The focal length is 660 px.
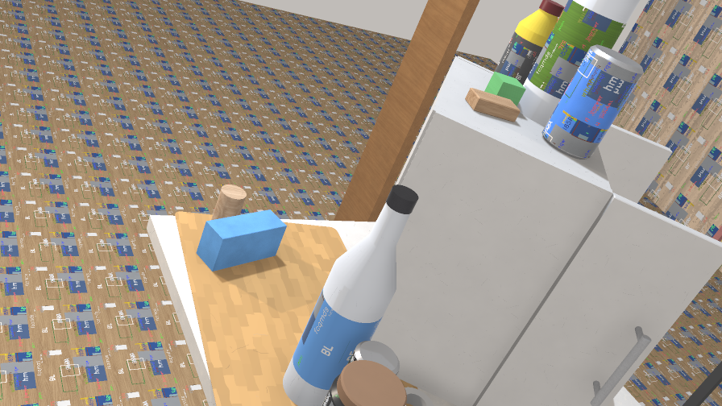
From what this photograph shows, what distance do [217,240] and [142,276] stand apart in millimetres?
1410

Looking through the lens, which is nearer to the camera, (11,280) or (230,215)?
(230,215)

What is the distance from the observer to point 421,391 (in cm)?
86.7

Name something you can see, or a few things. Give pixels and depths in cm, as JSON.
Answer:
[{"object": "block", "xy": [492, 105], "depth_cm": 79.3}, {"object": "cylinder", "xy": [229, 201], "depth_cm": 101.0}]

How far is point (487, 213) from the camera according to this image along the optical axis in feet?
2.530

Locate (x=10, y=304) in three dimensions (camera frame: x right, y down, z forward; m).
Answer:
(-1.022, 0.295, 1.914)

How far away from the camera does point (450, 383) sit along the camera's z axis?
0.885 m

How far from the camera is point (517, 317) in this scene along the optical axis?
820 millimetres

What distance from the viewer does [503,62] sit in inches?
35.50

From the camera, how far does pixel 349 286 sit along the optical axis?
0.709m

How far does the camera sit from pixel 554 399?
848 millimetres

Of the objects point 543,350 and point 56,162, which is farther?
point 56,162

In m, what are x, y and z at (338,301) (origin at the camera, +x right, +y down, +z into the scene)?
(-0.024, 0.108, 0.721)

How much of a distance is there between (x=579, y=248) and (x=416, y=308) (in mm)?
219

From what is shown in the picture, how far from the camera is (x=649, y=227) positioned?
0.726 m

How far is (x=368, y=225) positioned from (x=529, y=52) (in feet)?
1.544

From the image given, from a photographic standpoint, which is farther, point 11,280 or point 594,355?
point 11,280

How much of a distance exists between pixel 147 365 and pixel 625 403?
136.4cm
